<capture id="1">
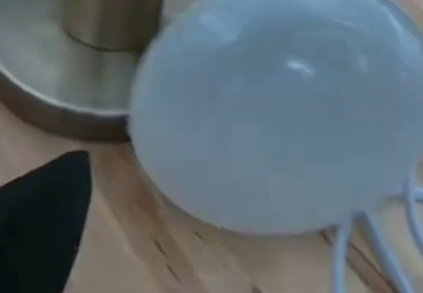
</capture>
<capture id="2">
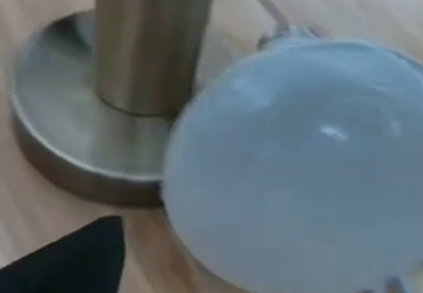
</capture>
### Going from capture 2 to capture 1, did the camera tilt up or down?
down

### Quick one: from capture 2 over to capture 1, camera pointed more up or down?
down

